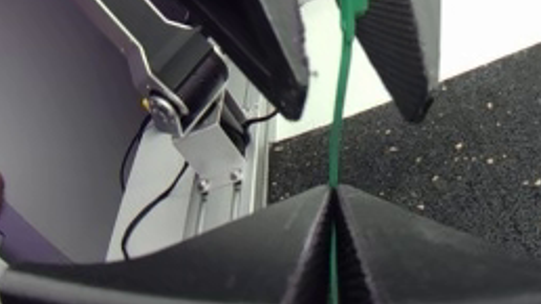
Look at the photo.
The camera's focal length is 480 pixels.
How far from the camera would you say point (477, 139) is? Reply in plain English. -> The z-distance from the camera to point (477, 139) is 15.4 in.
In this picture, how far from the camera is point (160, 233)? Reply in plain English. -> Point (160, 233) lies at roughly 21.3 in from the camera.
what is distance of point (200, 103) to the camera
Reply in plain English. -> Point (200, 103) is at a depth of 17.6 in.
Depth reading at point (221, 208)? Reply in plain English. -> Measured from the camera, point (221, 208) is 18.4 in away.
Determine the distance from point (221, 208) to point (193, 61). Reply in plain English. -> As the crow flies, point (221, 208) to point (193, 61) is 5.7 in.
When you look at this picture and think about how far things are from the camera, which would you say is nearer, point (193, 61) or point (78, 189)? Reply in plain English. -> From the camera's viewpoint, the closer of point (193, 61) and point (78, 189) is point (193, 61).
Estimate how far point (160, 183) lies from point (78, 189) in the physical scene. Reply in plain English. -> A straight line from point (78, 189) to point (160, 183) would be 52.3 in long.
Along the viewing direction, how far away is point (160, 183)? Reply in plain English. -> Looking through the camera, point (160, 183) is about 24.2 in away.
